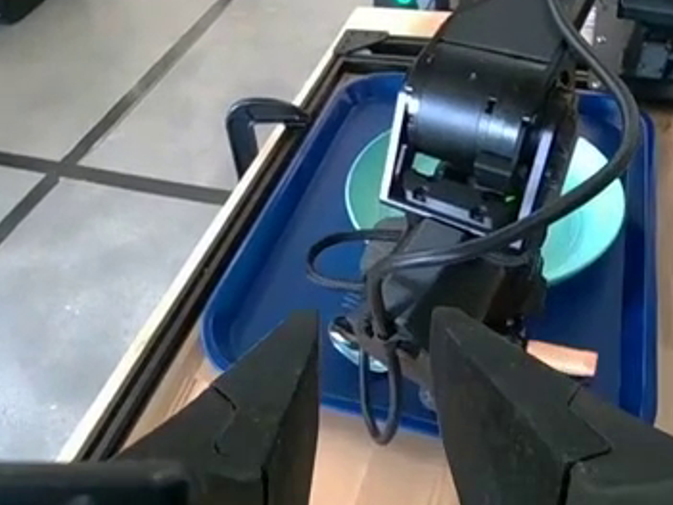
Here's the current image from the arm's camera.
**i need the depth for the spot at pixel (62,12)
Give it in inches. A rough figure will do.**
125 in

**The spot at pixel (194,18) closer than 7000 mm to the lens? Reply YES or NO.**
YES

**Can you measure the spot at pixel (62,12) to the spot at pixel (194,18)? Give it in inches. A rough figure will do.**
31 in

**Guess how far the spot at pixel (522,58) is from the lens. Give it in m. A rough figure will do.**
0.27 m

